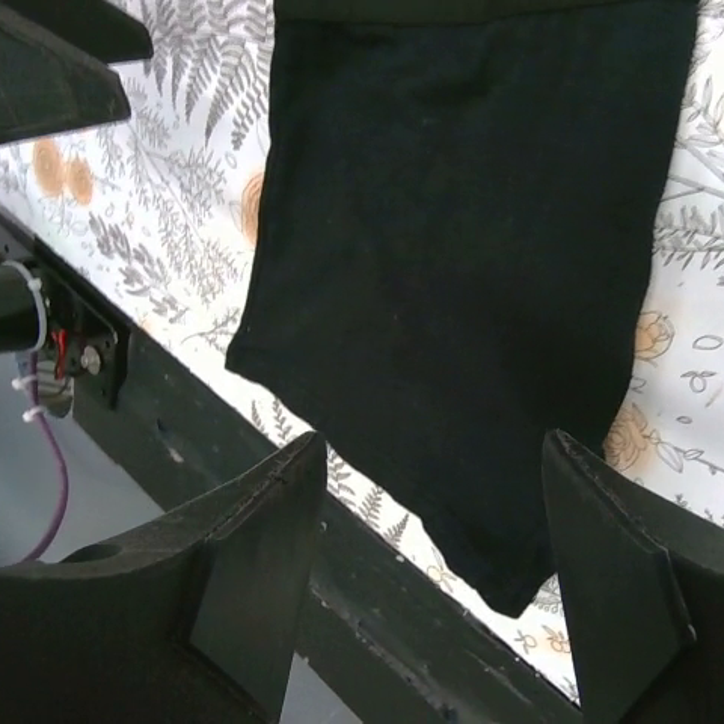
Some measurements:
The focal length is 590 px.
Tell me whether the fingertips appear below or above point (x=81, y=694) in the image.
above

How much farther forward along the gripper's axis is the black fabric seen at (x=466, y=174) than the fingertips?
roughly 11.3 centimeters

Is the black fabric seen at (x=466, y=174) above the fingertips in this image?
yes

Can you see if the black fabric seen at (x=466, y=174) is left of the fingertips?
no

